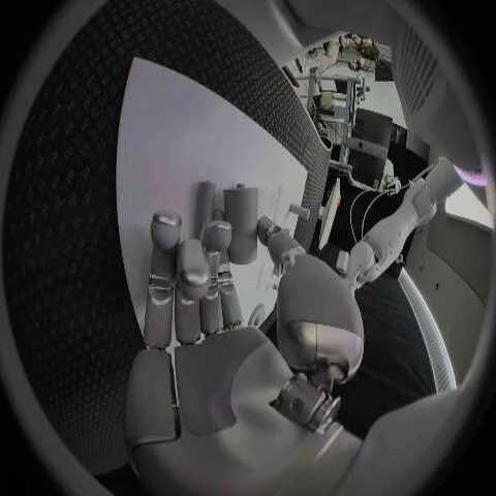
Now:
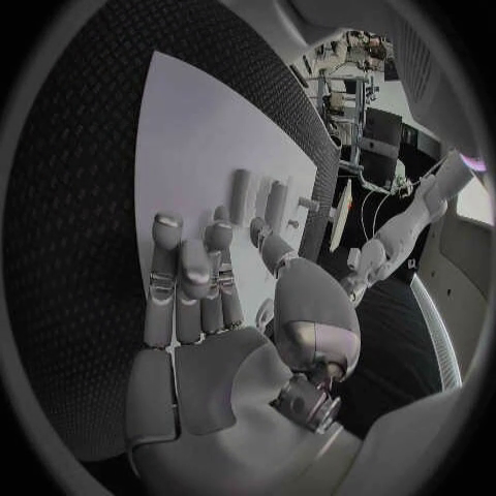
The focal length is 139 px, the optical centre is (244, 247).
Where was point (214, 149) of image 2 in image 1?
[200, 162]
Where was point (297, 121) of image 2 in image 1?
[288, 126]
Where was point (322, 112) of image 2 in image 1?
[312, 111]
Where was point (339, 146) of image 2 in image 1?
[329, 147]
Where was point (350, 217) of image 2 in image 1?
[339, 215]
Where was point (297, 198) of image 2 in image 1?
[287, 205]
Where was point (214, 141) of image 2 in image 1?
[200, 153]
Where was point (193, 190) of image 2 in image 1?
[179, 209]
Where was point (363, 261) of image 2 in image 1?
[352, 264]
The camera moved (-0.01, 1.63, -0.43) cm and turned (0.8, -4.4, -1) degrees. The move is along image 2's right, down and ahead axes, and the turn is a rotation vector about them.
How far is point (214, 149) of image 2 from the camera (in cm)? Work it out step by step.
In image 1: (200, 162)
Lens distortion: too large to triangulate
Depth by eye ≈ 12.0 cm
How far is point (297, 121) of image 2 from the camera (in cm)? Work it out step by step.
In image 1: (288, 126)
Lens distortion: too large to triangulate
Depth by eye ≈ 20.4 cm
